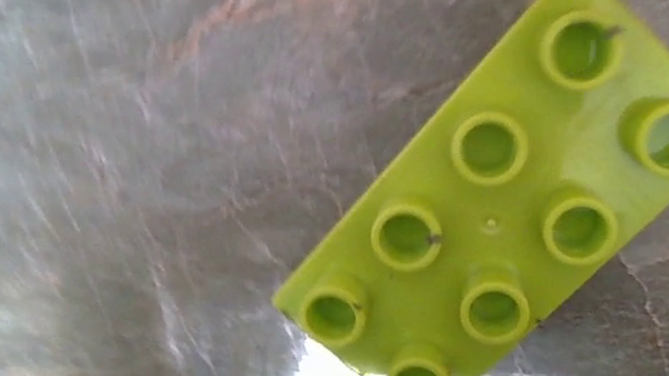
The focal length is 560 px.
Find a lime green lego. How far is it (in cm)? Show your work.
Location: (579, 127)
Opposite edges: (350, 365), (660, 44)
Apparent size = √((660 − 350)² + (365 − 44)²) = 446 px
Actual size ≈ 6.1 cm
Distance from the camera = focal length × actual size / apparent size = 560 × 6.1 / 446 = 7.7 cm
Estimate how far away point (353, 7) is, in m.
0.080
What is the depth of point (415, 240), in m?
0.077
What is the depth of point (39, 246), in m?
0.096
